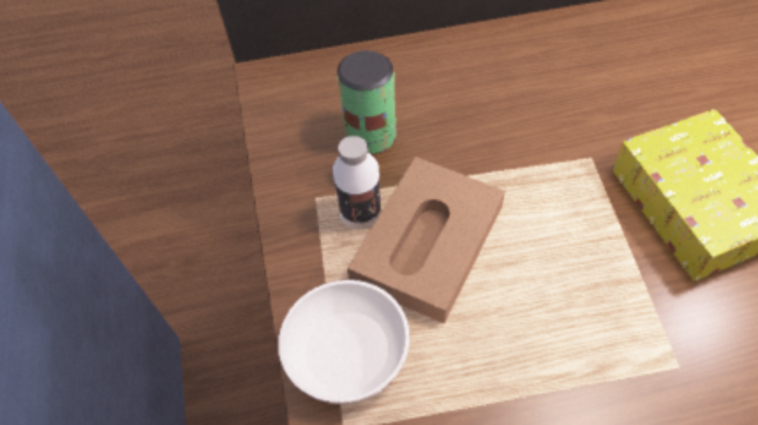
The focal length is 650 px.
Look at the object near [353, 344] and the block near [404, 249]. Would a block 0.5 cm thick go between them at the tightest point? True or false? true
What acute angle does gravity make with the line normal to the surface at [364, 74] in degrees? 0 degrees
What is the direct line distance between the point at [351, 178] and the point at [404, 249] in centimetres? 10.8 cm
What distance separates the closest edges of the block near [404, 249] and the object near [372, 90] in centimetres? 5.3 cm
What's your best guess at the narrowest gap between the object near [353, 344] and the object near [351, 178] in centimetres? 8.9 cm
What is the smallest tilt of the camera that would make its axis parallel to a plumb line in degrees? 34 degrees
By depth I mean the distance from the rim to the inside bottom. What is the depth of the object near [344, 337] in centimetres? 3.2 cm
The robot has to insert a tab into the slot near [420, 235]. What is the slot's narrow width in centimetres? 3.9 cm
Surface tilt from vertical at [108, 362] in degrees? 0 degrees
